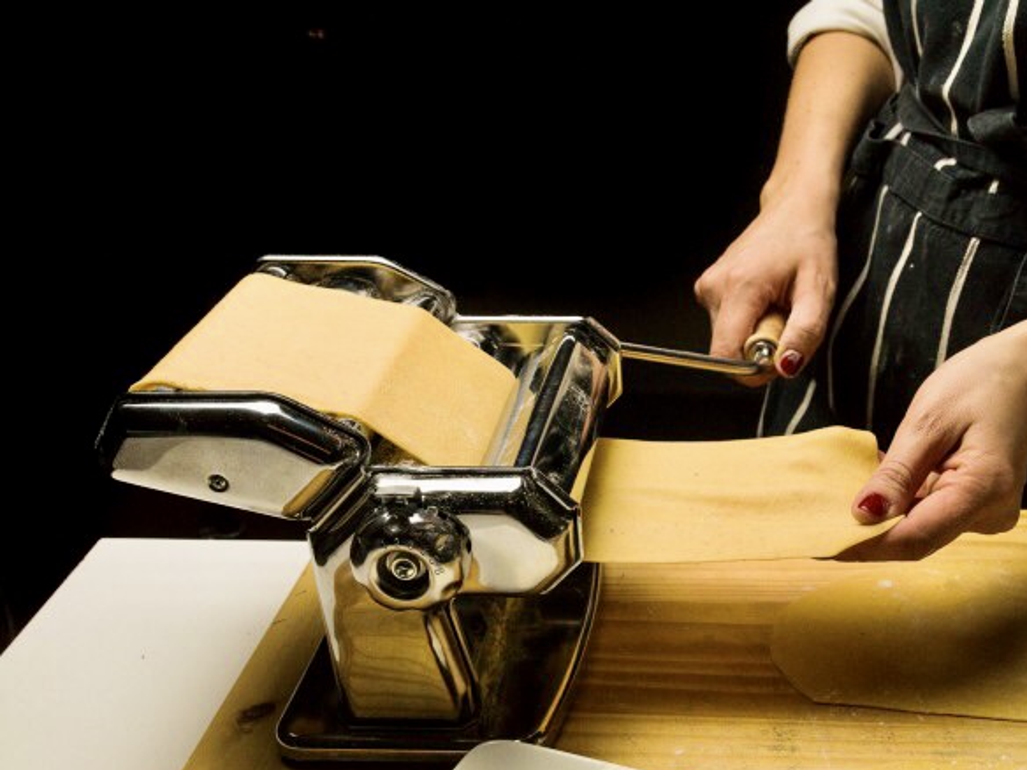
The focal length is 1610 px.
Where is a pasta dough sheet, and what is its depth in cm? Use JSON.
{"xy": [470, 406], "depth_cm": 79.4}
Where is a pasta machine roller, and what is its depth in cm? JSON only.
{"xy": [414, 530], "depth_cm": 72.2}
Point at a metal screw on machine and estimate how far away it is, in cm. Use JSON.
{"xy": [410, 556], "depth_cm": 72.7}
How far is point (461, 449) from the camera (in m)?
0.767
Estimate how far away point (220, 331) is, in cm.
77.3
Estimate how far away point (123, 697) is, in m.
0.846
